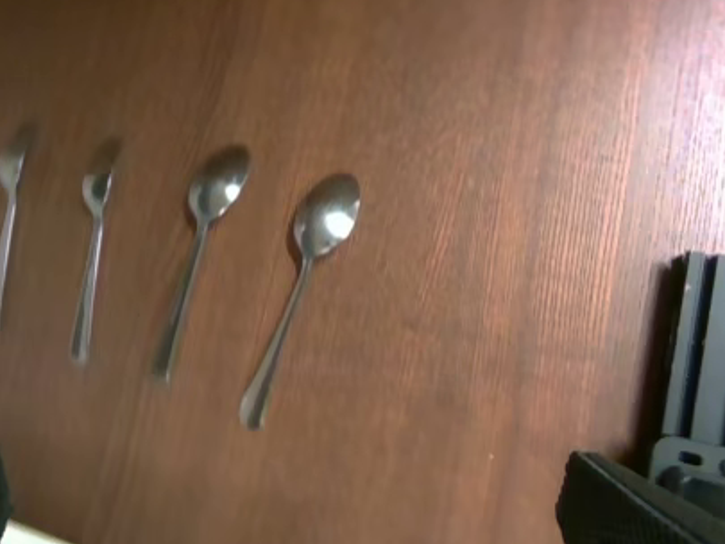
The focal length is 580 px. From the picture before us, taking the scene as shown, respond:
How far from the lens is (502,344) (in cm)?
38.0

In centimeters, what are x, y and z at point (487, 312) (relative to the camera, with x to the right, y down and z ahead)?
(7.7, 2.5, 38.4)

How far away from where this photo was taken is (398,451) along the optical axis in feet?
1.252

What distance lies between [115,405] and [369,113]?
0.289 meters

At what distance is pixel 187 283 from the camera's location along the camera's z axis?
0.426 metres

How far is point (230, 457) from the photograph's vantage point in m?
0.401

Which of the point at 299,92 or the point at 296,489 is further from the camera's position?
the point at 299,92

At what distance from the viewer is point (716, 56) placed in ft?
1.255

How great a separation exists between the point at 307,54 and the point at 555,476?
333 mm

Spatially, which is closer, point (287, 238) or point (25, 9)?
point (287, 238)

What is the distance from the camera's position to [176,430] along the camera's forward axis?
16.19 inches

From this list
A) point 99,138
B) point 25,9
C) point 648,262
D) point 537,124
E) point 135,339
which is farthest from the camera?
point 25,9

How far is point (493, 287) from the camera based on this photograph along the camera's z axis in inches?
15.21

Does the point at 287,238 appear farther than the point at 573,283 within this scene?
Yes

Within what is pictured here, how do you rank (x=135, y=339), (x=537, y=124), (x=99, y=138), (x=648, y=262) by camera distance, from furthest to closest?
1. (x=99, y=138)
2. (x=135, y=339)
3. (x=537, y=124)
4. (x=648, y=262)

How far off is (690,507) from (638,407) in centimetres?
31.0

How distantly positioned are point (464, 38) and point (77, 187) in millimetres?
324

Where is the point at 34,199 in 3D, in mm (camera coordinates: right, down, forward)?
(-282, -63, 464)

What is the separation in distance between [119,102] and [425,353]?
1.050ft

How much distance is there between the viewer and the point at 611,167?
0.384 m

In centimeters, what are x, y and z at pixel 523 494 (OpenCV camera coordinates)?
(9.4, 13.3, 36.5)

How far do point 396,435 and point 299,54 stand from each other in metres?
0.285

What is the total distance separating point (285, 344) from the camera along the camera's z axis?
40.5 centimetres
